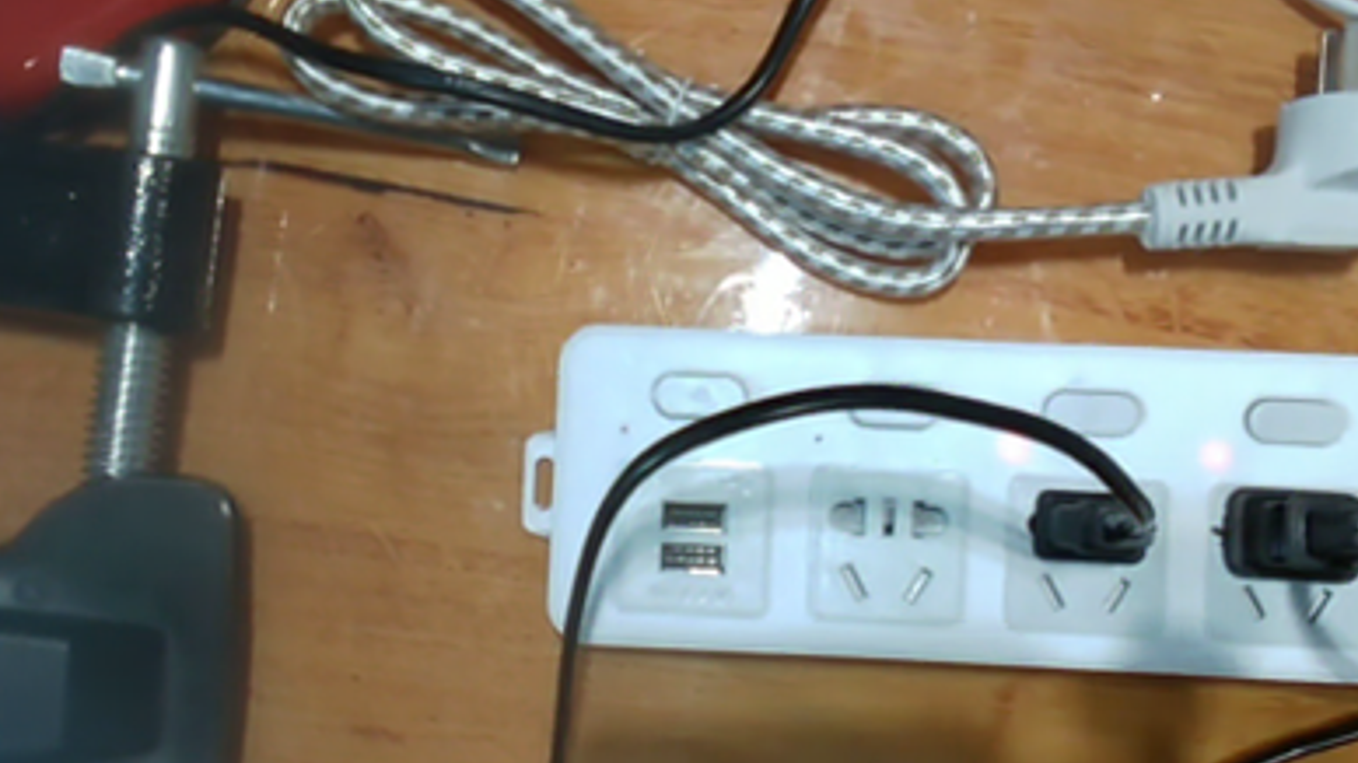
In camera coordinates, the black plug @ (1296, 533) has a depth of 0.320 m.
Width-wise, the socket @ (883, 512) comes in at 0.032 m.
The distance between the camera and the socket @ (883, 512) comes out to 0.340 m.
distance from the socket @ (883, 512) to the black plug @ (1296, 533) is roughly 0.083 m
